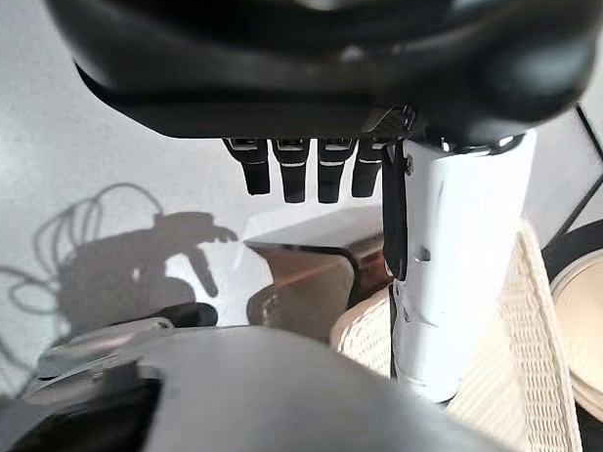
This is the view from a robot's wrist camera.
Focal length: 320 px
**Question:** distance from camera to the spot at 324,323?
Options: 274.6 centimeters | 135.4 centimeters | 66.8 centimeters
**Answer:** 66.8 centimeters

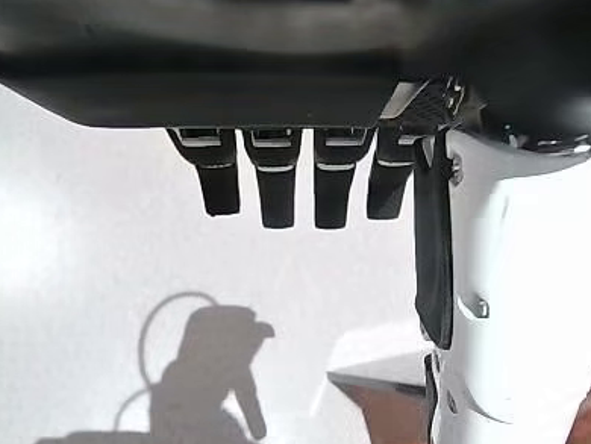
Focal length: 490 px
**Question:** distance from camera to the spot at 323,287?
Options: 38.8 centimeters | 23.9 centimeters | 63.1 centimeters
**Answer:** 63.1 centimeters

